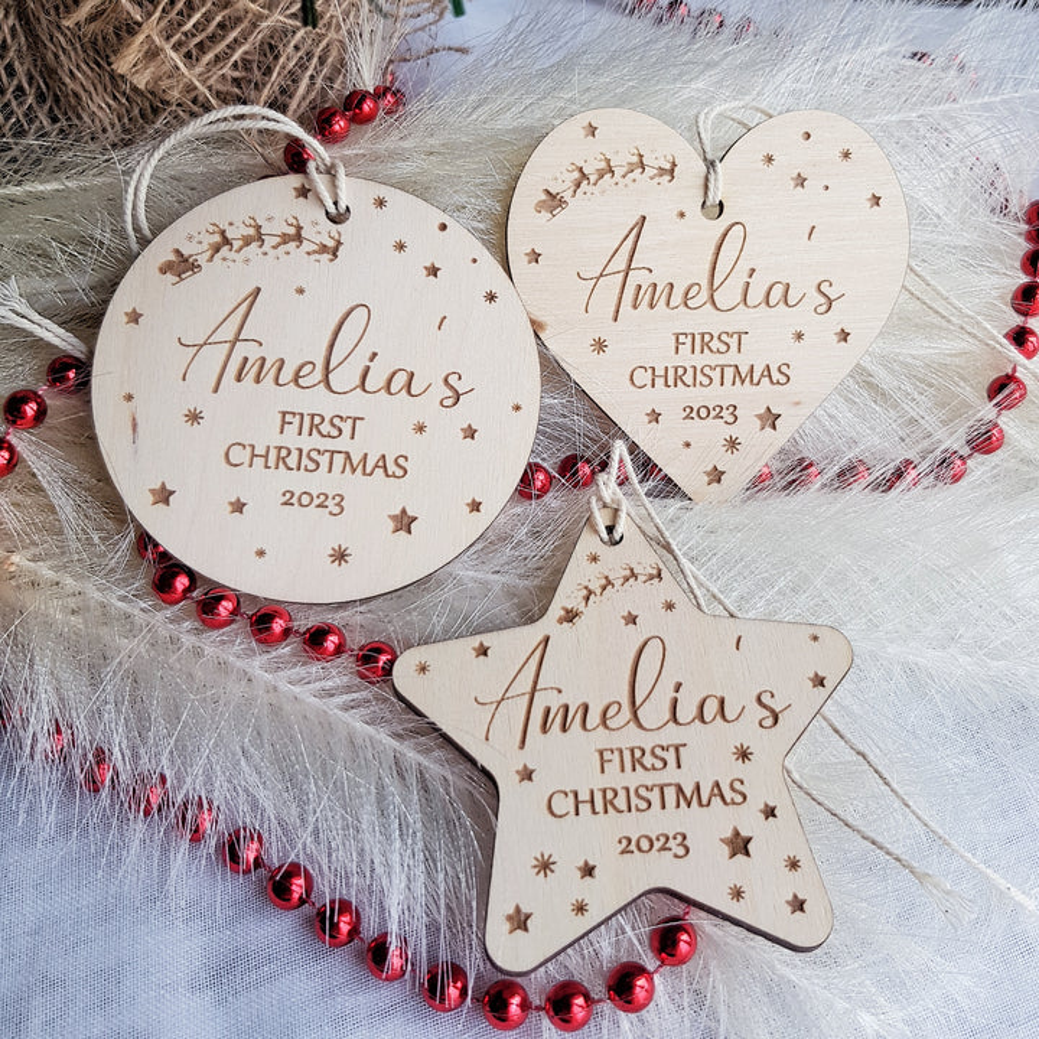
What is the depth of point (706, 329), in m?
0.26
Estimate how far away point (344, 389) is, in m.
0.24
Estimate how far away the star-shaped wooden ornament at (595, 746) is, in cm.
22.9
